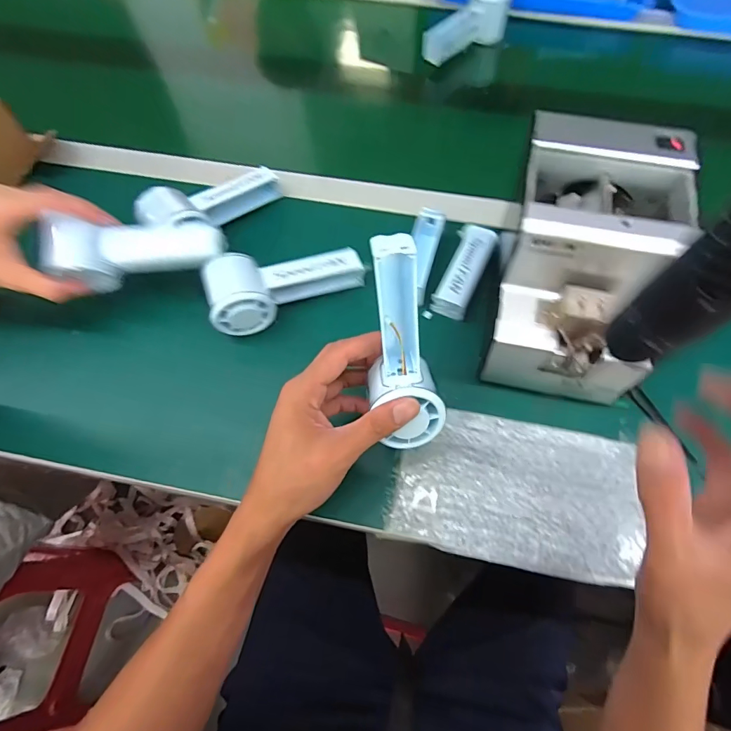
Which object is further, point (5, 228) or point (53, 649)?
point (53, 649)

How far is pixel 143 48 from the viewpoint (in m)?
2.176

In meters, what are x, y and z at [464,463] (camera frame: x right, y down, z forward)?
(0.087, 0.086, 0.365)

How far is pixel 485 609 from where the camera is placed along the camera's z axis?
523 mm

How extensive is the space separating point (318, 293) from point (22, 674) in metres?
1.135

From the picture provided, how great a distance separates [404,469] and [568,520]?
0.141 metres

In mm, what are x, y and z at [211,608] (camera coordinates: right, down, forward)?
(-106, 170, 300)

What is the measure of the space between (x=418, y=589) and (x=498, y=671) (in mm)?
560

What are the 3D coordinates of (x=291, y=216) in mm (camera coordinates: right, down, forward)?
(-88, -179, 542)

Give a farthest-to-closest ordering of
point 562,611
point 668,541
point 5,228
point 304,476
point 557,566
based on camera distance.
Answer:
point 562,611, point 5,228, point 557,566, point 304,476, point 668,541

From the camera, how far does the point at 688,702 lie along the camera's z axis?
0.210 metres

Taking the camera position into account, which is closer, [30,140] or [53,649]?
[30,140]

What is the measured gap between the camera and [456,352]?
44.8 cm

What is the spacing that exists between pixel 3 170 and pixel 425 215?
489 millimetres

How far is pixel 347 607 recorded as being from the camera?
499mm

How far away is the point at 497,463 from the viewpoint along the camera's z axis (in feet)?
1.188

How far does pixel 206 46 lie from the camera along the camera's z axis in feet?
7.186

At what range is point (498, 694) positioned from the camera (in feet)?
1.400

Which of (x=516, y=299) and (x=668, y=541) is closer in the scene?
(x=668, y=541)

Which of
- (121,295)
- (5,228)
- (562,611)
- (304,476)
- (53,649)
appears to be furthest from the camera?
(53,649)

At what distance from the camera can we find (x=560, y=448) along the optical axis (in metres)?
0.366

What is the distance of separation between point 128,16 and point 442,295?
2420 millimetres

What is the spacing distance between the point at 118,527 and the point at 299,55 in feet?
5.083
